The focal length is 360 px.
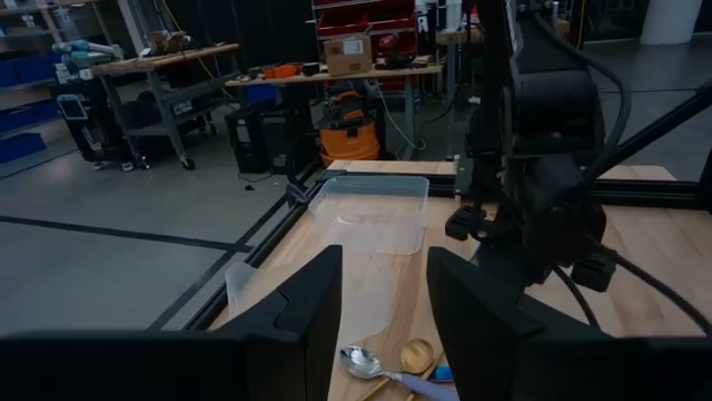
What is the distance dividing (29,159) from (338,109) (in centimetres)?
419.4

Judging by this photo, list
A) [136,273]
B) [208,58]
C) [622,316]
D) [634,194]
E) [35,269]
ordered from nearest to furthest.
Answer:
[622,316], [634,194], [136,273], [35,269], [208,58]

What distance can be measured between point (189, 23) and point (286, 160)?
276.8 centimetres

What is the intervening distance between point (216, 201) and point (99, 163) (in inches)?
83.44

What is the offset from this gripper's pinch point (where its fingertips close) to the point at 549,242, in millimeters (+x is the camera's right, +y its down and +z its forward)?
(145, 12, 182)

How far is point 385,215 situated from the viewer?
2.371 feet

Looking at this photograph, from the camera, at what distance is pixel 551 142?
0.32 m

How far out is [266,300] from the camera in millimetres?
70

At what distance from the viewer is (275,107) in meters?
3.15

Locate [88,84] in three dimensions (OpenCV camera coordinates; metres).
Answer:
(-2.594, -1.150, 3.420)

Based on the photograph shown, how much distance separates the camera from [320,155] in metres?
3.06

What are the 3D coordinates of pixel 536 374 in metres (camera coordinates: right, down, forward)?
(0.028, 0.026, 0.055)

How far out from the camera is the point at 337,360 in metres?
0.43

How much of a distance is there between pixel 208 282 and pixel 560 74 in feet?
6.59

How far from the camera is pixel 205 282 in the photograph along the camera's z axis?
197.2 centimetres

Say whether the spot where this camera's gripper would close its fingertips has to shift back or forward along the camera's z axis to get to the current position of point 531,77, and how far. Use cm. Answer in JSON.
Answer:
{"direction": "forward", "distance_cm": 20.6}

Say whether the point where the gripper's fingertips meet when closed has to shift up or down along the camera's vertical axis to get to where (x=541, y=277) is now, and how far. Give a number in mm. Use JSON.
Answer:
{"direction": "down", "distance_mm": 57}

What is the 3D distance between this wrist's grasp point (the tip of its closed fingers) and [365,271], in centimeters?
47.7

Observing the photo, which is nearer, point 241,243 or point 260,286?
point 260,286

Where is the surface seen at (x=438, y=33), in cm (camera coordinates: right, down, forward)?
(55.8, -117.7, 248.5)

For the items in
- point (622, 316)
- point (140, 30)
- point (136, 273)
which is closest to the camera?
point (622, 316)

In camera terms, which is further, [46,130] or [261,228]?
[46,130]

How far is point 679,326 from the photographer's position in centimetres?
42.3

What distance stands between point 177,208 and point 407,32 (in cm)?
241.3

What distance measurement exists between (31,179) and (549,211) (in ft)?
16.38

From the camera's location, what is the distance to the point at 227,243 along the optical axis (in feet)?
7.53

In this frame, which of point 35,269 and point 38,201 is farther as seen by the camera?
point 38,201
